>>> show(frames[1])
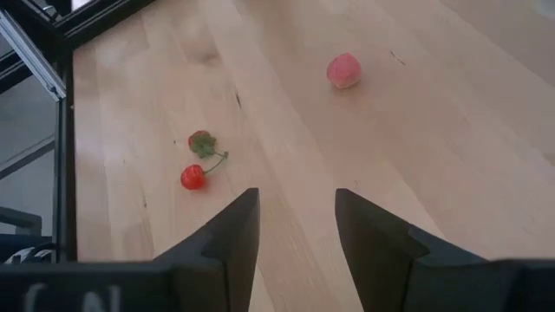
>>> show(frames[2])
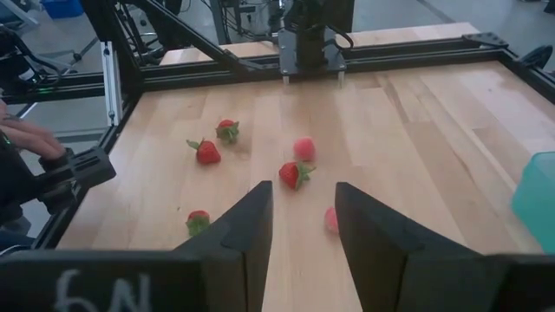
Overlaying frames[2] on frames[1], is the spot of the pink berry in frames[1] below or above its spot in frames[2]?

Above.

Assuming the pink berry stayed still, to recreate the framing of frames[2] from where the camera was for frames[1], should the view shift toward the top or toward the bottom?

Toward the top.

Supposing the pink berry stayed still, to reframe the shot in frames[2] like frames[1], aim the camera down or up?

Down.

